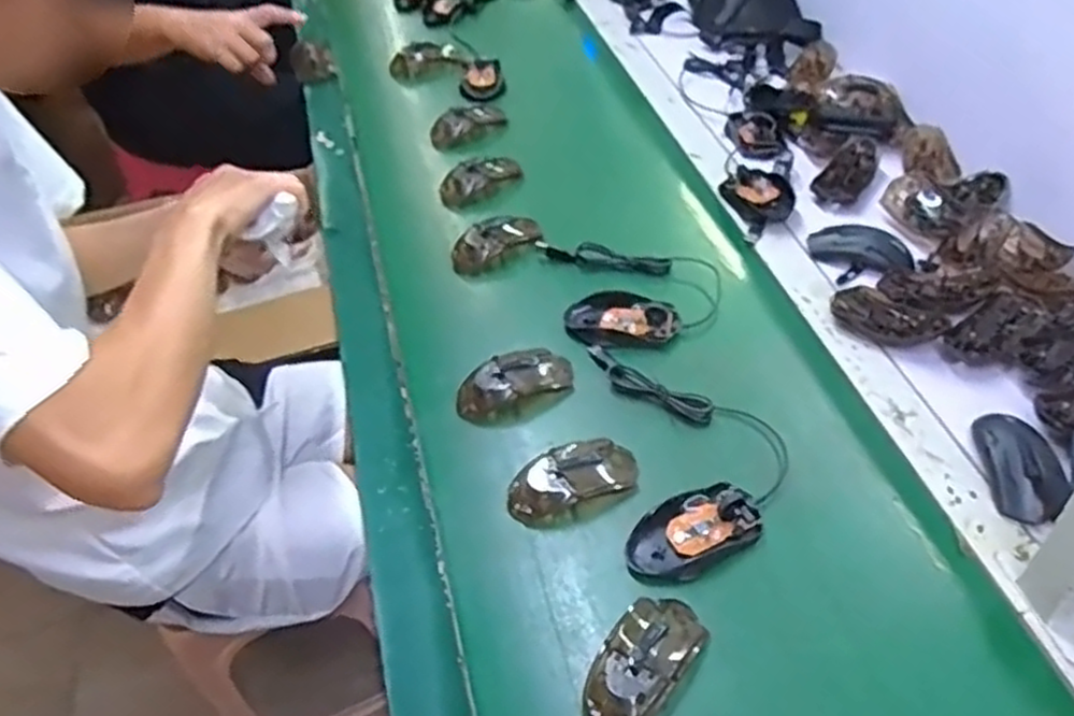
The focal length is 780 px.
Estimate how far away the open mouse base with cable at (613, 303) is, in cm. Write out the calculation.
Edge pixels: (544, 257), (715, 266)
Actual size ≈ 17.9 cm
Size in the image = √((715 − 544)² + (266 − 257)²) = 171 px
Depth = focal length × actual size ÷ size in the image = 780 × 17.9 ÷ 171 = 81.6 cm
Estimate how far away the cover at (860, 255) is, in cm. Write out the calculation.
Edge pixels: (812, 259), (901, 240)
Actual size ≈ 9.7 cm
Size in the image = √((901 − 812)² + (259 − 240)²) = 91 px
Depth = focal length × actual size ÷ size in the image = 780 × 9.7 ÷ 91 = 83.1 cm
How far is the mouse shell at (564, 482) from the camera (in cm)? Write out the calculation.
Edge pixels: (506, 508), (632, 453)
Actual size ≈ 11.5 cm
Size in the image = √((632 − 506)² + (508 − 453)²) = 137 px
Depth = focal length × actual size ÷ size in the image = 780 × 11.5 ÷ 137 = 65.5 cm
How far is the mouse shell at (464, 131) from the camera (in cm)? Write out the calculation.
Edge pixels: (430, 140), (504, 113)
Actual size ≈ 10.7 cm
Size in the image = √((504 − 430)² + (140 − 113)²) = 79 px
Depth = focal length × actual size ÷ size in the image = 780 × 10.7 ÷ 79 = 105.6 cm
